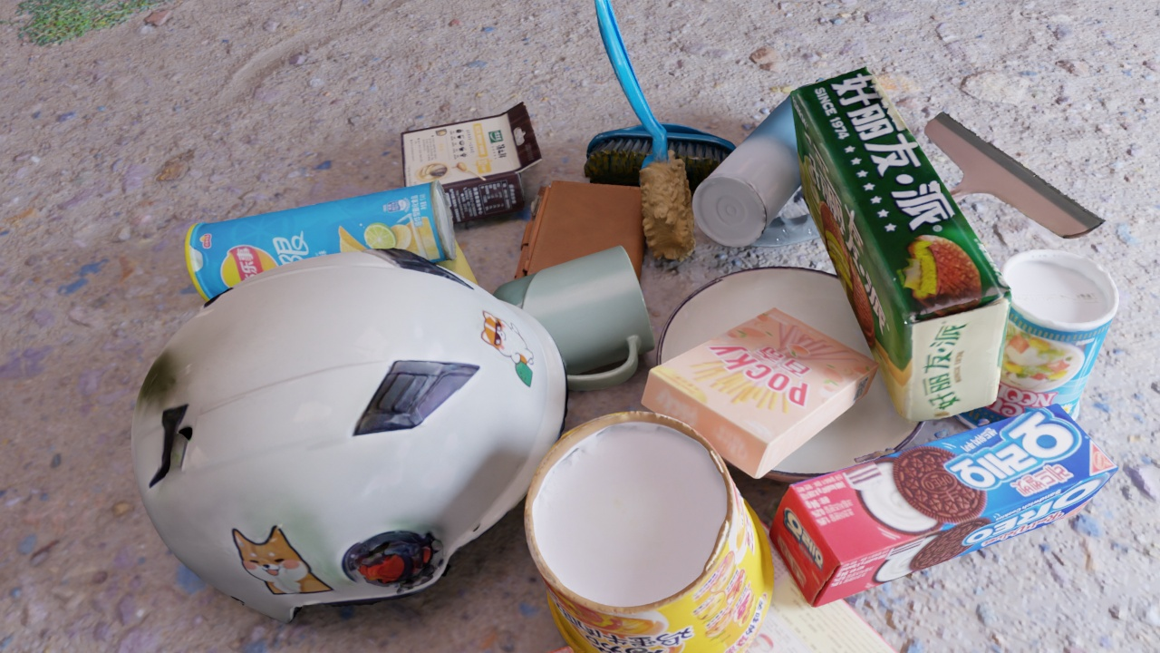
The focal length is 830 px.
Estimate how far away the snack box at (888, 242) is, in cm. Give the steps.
Edge pixels: (831, 78), (977, 408)
Real size parallel to the image plane ≈ 25.0 cm
Size in pixels = √((977 − 831)² + (408 − 78)²) = 361 px
Distance from the camera = focal length × real size ÷ size in pixels = 830 × 25.0 ÷ 361 = 57.5 cm
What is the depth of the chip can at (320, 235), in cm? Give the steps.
Edge pixels: (187, 264), (452, 219)
Real size parallel to the image plane ≈ 22.7 cm
Size in pixels = √((452 − 187)² + (264 − 219)²) = 269 px
Distance from the camera = focal length × real size ÷ size in pixels = 830 × 22.7 ÷ 269 = 70.0 cm
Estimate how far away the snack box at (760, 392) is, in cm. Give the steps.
Edge pixels: (642, 403), (876, 364)
Real size parallel to the image plane ≈ 14.9 cm
Size in pixels = √((876 − 642)² + (403 − 364)²) = 237 px
Distance from the camera = focal length × real size ÷ size in pixels = 830 × 14.9 ÷ 237 = 52.2 cm
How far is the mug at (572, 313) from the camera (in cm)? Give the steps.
Edge pixels: (493, 295), (626, 251)
Real size parallel to the image plane ≈ 10.3 cm
Size in pixels = √((626 − 493)² + (295 − 251)²) = 140 px
Distance from the camera = focal length × real size ÷ size in pixels = 830 × 10.3 ÷ 140 = 61.1 cm
